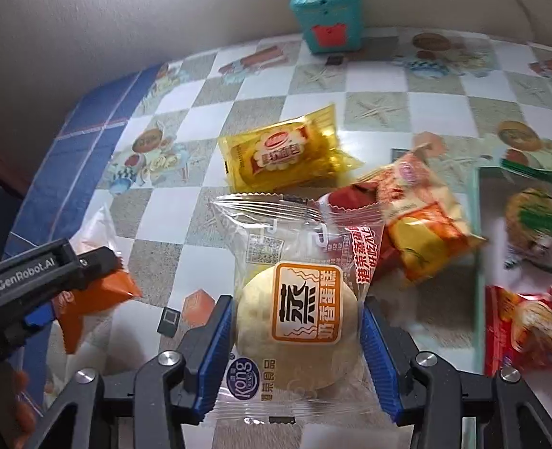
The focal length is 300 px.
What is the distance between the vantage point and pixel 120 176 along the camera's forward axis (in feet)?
1.120

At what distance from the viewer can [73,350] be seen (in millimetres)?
174

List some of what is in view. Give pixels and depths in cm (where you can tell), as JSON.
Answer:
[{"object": "teal box", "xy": [332, 16], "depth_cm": 27.2}, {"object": "small dark chip", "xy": [170, 321], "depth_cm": 23.5}, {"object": "yellow snack packet", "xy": [284, 155], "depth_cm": 22.6}, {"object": "checkered cloth", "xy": [385, 112], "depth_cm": 26.3}, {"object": "clear steamed cake packet", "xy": [294, 309]}, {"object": "light tray", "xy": [485, 255]}]

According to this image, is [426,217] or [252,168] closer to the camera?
[426,217]

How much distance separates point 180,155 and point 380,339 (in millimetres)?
298

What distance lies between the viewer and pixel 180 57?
441 mm

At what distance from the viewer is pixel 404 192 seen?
0.613ft

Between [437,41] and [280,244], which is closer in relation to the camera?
[280,244]

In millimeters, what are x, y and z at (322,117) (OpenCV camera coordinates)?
(38, -90, 233)

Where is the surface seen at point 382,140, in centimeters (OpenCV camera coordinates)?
(9.7, -7.6, 24.9)

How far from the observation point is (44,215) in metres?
0.380

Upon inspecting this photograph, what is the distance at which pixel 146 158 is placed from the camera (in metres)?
0.339

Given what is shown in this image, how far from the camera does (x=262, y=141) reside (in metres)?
0.234

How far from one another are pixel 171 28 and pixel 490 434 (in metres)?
0.563

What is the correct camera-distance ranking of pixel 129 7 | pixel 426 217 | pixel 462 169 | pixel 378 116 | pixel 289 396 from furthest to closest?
pixel 129 7 → pixel 378 116 → pixel 462 169 → pixel 426 217 → pixel 289 396

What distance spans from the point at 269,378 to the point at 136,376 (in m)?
0.051

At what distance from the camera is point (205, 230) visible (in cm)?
26.4

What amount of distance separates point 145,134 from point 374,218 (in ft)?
1.143
